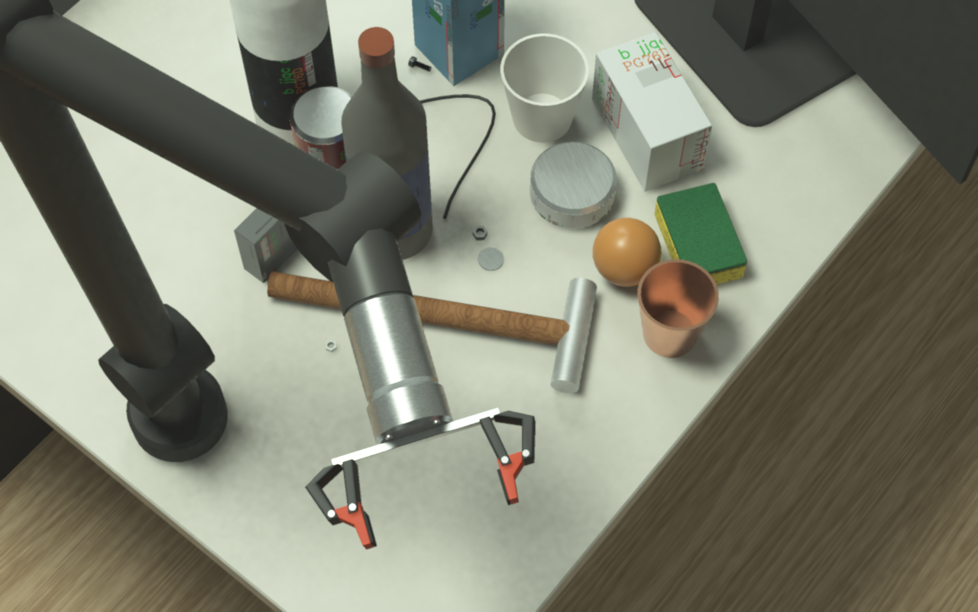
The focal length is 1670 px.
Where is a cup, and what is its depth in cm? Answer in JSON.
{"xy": [675, 305], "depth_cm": 159.4}
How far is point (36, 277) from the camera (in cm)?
162.3
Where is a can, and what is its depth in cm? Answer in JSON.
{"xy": [572, 185], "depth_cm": 163.1}
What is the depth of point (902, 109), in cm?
157.7
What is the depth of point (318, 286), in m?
1.589
